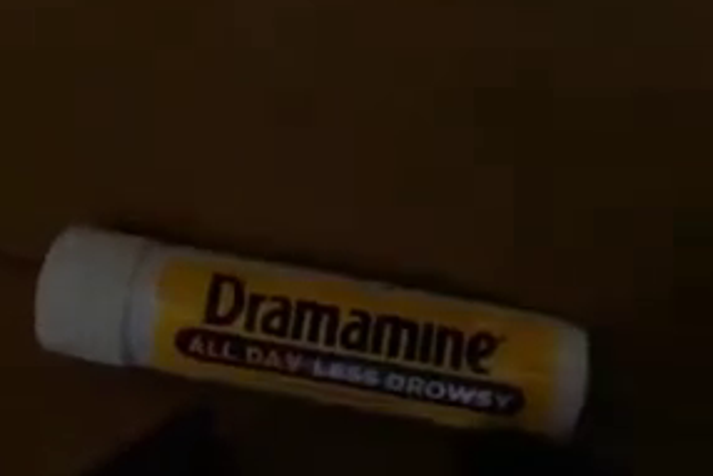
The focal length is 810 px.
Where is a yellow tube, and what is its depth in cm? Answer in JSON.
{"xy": [315, 335], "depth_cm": 10.1}
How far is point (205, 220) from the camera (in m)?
0.109
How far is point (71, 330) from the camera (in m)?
0.104
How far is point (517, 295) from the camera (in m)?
0.104
